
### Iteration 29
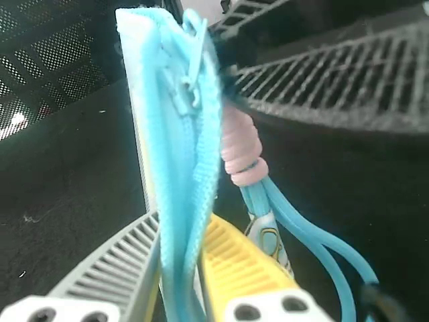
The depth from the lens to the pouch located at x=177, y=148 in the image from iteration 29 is 4.0 in.

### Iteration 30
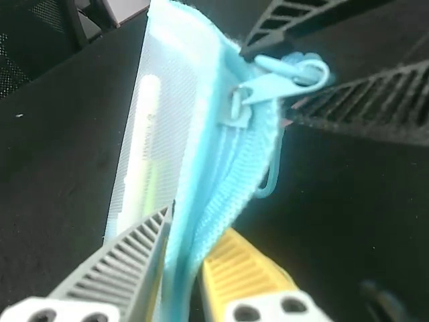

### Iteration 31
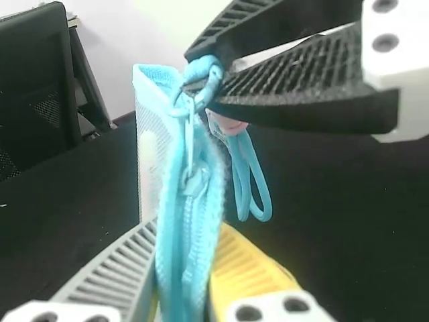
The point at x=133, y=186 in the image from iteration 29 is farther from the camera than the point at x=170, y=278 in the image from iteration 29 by 9.9 in.
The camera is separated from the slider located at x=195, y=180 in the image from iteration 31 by 4.3 in.
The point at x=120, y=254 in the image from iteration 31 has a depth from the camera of 4.1 in.
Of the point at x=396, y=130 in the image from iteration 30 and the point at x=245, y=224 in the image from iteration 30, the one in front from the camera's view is the point at x=396, y=130 in the image from iteration 30.
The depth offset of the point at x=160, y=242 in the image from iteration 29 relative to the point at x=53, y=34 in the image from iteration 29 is -12.9 in.
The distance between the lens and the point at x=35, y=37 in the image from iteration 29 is 16.7 in.
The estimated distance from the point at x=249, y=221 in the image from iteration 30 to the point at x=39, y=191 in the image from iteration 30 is 9.5 in.
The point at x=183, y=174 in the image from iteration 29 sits 4.0 in from the camera.
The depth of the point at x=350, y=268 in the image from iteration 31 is 11.0 in.
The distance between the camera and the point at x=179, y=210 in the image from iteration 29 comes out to 4.0 in.
